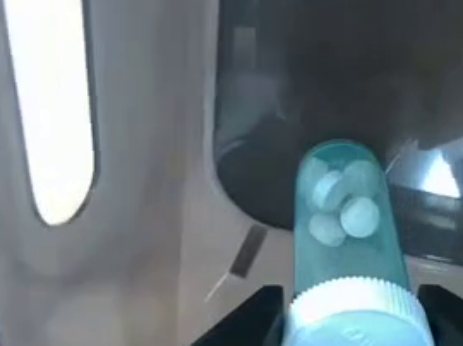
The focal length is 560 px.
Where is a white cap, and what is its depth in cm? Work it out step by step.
Position in the image: (359, 340)
Edge pixels: (283, 344), (432, 344)
Span in the image = 432 − 283 = 149 px
Real span ≈ 2.4 cm
Distance = focal length × real span ÷ span in the image = 560 × 2.4 ÷ 149 = 9.0 cm
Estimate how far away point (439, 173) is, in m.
0.145
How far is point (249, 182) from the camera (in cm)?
15.7
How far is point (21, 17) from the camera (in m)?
0.144
